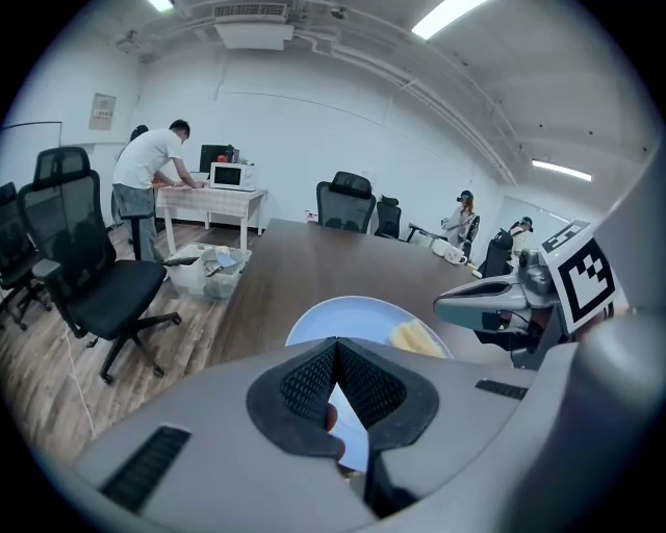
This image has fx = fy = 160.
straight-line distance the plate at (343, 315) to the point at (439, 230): 12.8 feet
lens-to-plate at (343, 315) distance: 0.9 feet
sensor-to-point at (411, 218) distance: 9.6 feet
